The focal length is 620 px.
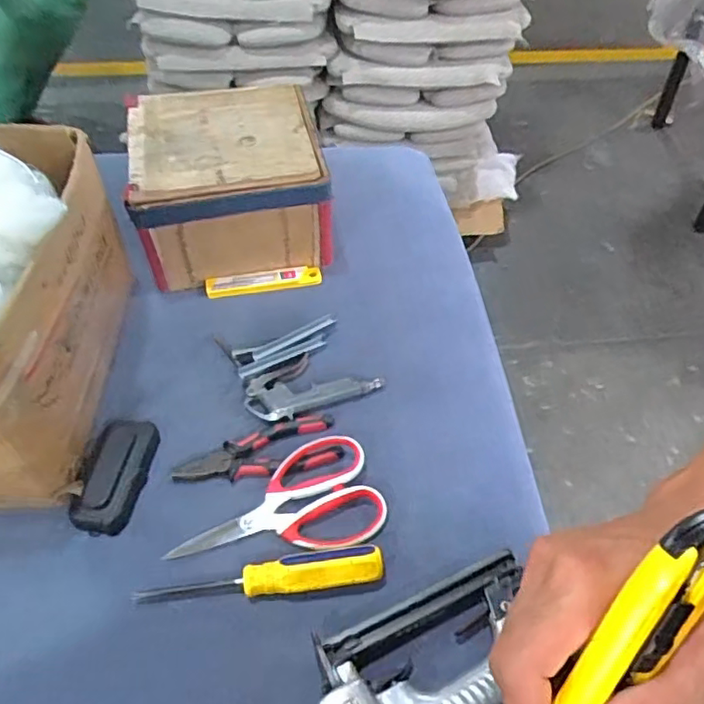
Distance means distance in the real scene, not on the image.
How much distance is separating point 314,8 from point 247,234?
0.952 m

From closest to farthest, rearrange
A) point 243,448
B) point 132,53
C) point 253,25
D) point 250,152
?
point 243,448, point 250,152, point 253,25, point 132,53

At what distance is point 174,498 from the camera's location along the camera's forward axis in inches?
22.00

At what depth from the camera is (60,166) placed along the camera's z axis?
1.961ft

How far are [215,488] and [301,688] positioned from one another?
183 millimetres

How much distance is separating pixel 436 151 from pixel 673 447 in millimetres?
952

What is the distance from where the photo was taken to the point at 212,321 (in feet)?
2.270

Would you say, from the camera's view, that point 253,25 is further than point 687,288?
No

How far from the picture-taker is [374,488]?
0.562 m

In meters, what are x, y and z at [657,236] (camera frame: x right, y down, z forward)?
(0.981, -0.370, 1.997)

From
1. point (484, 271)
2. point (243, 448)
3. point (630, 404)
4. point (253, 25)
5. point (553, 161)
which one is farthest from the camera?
point (553, 161)

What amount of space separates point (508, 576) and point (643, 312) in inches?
58.01

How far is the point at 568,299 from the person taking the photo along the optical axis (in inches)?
69.93

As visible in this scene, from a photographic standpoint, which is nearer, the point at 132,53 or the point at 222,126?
the point at 222,126

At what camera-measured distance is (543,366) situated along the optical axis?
5.321 ft

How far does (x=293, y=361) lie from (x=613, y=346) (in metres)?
1.273

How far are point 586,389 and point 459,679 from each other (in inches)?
49.18

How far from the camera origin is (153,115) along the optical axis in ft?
2.409

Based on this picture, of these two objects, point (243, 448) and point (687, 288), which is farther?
point (687, 288)

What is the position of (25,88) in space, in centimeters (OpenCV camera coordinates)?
(-118.3, -95.8, 225.3)

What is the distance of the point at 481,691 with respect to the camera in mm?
443

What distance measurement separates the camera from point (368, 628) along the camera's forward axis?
47.3cm

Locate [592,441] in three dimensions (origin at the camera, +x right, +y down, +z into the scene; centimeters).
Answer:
(57.6, 21.4, 148.5)
